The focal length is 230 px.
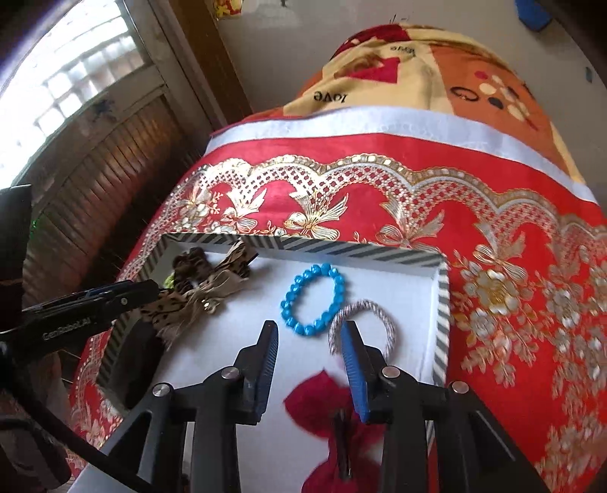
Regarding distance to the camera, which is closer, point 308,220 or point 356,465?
point 356,465

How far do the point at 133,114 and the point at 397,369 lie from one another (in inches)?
25.22

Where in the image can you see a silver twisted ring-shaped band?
(364, 327)

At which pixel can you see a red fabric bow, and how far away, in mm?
(327, 409), 144 mm

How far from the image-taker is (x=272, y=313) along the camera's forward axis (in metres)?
0.214

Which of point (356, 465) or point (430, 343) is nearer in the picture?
point (356, 465)

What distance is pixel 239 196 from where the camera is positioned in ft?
1.019

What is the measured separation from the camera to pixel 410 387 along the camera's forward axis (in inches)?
2.67

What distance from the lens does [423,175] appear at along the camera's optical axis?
22.4 cm

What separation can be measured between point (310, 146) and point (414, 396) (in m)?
0.307

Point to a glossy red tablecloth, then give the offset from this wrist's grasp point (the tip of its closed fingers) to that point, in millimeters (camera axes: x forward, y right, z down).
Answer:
(493, 182), offset (64, 219, -138)

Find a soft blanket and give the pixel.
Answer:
(436,76)

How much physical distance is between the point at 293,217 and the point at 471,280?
0.208 m

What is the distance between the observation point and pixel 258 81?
53.0cm

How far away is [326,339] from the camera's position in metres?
0.189

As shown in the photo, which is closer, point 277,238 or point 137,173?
point 277,238

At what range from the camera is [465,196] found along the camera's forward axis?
0.207 meters

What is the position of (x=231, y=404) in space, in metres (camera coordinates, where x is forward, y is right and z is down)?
(0.065, -0.024, 0.044)

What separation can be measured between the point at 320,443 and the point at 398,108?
0.375 metres

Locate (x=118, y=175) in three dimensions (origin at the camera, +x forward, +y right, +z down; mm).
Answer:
(370, -422, -212)

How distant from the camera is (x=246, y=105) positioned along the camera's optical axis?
60.5 cm

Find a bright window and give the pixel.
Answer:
(76,87)
